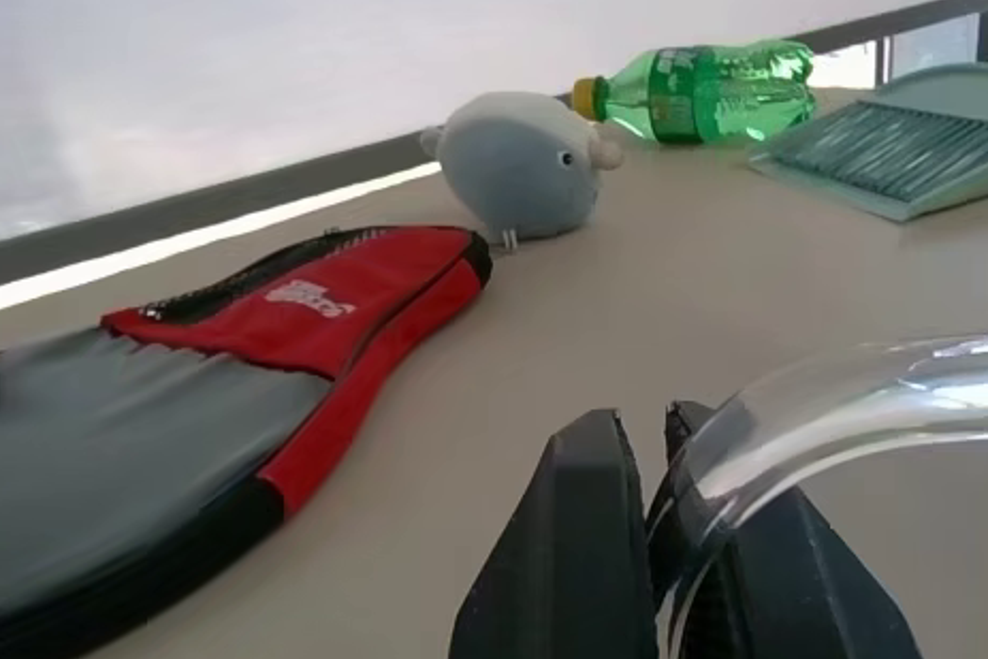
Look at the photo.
**Question:** What does the grey round soft toy at (521,161) measure across? Report lengths in centimetres. Roughly is fine. Just the number.
**Answer:** 7

**Question:** ok so the green bottle at (700,92) and the grey round soft toy at (521,161), which one is further away from the camera in this shot
**Answer:** green bottle

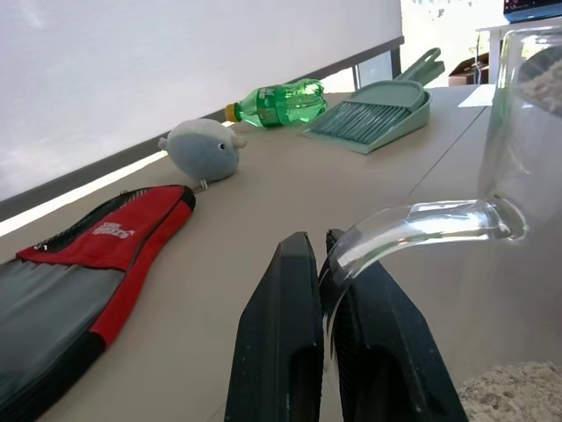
**Question:** What does the green bottle at (285,105) measure across? Report lengths in centimetres. Roughly is fine. Just the number.
**Answer:** 6

**Question:** ok so the green bottle at (285,105) and the grey round soft toy at (204,147), which one is further away from the camera in this shot
**Answer:** green bottle

